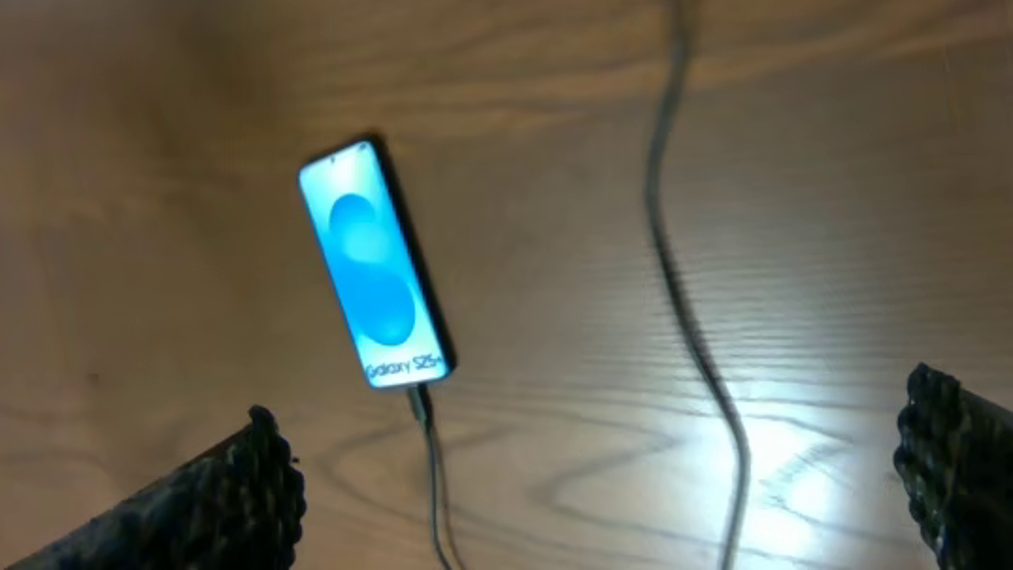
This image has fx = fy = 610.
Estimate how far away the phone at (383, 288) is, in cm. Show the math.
Actual size: about 15.7 cm
Edge pixels: (337, 150), (415, 384)
Size in the image = sqrt((415 - 337)^2 + (384 - 150)^2) = 247 px
Depth = focal length * actual size / size in the image = 610 * 15.7 / 247 = 38.8 cm
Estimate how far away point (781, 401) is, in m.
0.304
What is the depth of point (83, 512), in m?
0.639
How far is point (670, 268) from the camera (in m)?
0.315
